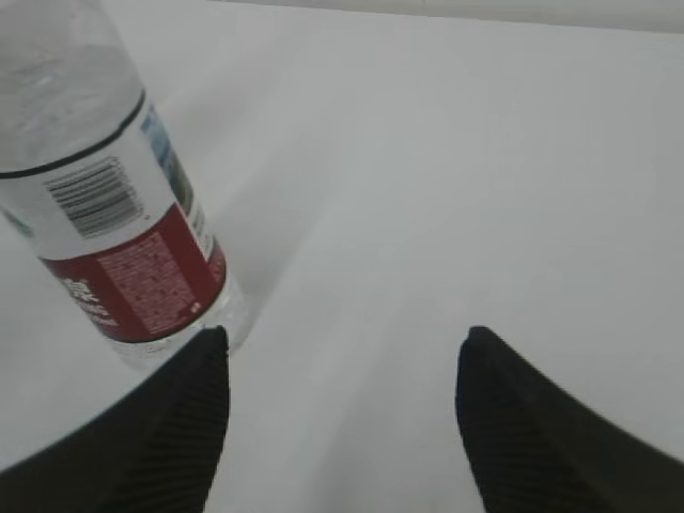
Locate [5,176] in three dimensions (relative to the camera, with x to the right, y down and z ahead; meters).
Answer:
(-0.101, -0.018, 0.158)

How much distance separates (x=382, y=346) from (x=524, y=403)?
158mm

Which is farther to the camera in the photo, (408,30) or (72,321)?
(408,30)

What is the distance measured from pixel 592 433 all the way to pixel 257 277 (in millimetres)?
224

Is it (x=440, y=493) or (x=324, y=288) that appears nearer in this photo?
(x=440, y=493)

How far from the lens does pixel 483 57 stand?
41.4cm

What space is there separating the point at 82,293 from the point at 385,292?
0.445 ft

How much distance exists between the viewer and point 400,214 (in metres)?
0.303

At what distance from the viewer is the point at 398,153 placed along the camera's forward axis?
0.344 m

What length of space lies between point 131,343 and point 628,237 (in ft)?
0.788

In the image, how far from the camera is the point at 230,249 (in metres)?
0.303

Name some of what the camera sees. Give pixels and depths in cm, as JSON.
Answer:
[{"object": "bottle", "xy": [112, 203], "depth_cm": 17.4}]

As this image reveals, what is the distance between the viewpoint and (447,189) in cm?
31.2

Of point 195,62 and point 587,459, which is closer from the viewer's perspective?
point 587,459

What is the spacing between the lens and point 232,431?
0.733 feet

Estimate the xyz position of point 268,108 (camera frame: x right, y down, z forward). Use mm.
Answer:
(-59, -100, 407)

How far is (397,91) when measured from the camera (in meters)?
0.397

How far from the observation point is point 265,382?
238 mm
